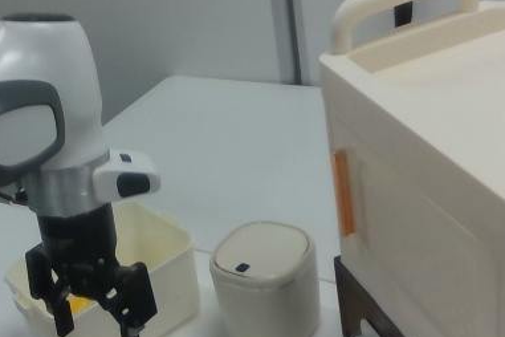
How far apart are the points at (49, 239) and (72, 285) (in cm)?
7.3
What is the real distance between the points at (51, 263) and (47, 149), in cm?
18.4
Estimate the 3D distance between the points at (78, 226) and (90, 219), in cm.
1.3
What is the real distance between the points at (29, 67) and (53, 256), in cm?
19.6
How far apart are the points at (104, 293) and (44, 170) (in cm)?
14.7
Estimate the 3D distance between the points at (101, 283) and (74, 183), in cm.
11.7
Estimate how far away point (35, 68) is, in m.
0.68
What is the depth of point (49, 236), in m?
0.78
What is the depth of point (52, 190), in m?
0.74
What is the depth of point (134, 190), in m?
0.76
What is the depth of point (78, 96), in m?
0.71
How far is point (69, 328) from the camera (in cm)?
88.8
